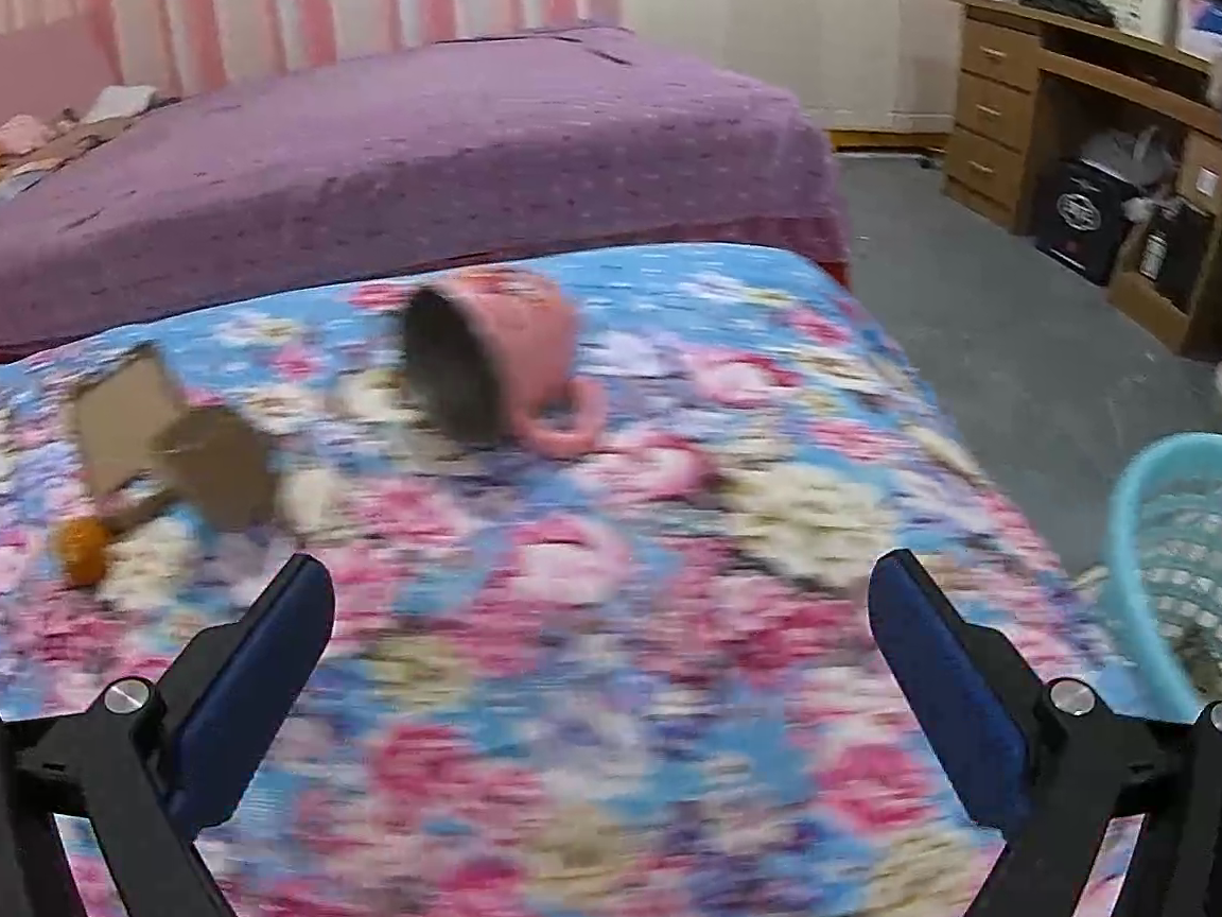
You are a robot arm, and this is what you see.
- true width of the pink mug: 8.3 cm
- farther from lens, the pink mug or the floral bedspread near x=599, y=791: The pink mug
